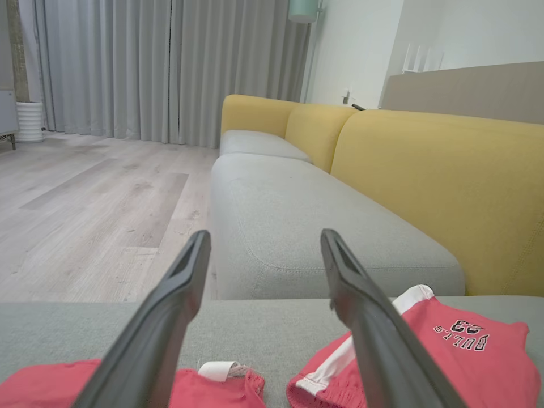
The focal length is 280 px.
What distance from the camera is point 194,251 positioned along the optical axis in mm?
88

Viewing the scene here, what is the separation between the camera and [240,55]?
126.40 inches

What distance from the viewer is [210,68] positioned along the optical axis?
3194mm

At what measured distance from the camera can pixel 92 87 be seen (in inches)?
118.61

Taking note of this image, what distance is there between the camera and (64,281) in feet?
2.828

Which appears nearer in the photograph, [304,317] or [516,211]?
[304,317]

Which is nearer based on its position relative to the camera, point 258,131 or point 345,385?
point 345,385

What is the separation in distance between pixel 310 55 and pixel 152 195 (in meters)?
2.534

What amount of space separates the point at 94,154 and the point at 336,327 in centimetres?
267.4

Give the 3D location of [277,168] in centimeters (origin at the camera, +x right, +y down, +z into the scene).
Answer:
(2.3, -15.1, 120.1)

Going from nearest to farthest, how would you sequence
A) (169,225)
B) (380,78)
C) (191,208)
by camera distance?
1. (169,225)
2. (191,208)
3. (380,78)

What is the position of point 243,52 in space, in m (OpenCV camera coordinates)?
(-0.320, -1.724, 3.209)

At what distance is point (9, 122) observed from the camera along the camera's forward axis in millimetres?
2055

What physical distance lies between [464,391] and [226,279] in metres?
0.471

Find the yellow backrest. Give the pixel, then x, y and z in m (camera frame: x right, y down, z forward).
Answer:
(468, 187), at (0.522, -0.044, 0.741)

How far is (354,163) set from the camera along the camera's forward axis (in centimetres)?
136.8

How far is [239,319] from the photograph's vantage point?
33.0 centimetres

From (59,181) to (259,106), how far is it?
1.725 metres
